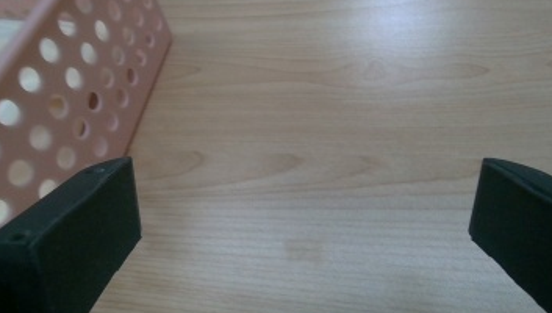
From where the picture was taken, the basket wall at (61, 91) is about 5.3 inches away.
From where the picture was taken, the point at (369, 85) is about 7.3 inches away.
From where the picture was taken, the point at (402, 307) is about 5.1 inches away.
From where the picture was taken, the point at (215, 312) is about 5.5 inches away.
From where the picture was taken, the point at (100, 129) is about 6.3 inches away.
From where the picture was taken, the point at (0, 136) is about 4.4 inches away.
